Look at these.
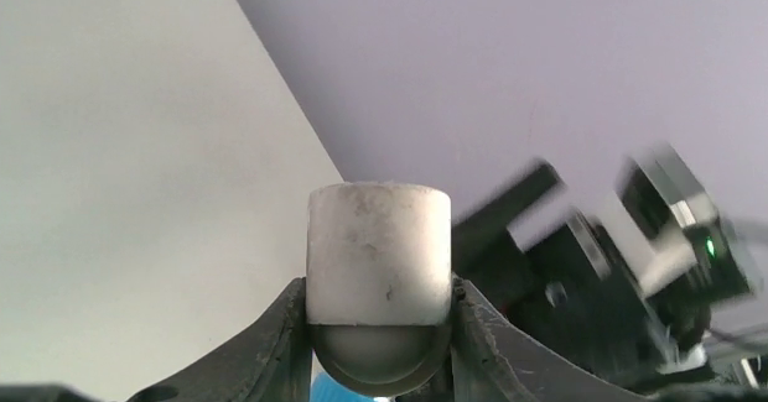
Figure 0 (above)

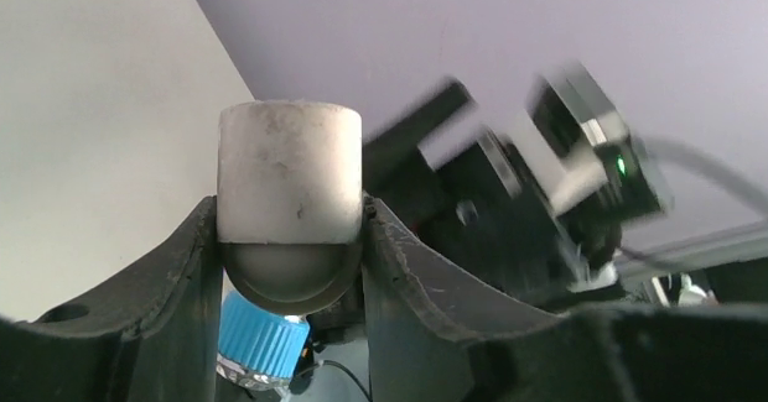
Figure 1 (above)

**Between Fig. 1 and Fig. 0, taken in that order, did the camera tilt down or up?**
Up.

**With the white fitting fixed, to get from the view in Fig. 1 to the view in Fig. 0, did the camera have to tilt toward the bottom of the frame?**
No.

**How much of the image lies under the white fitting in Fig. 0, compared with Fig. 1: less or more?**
Less.

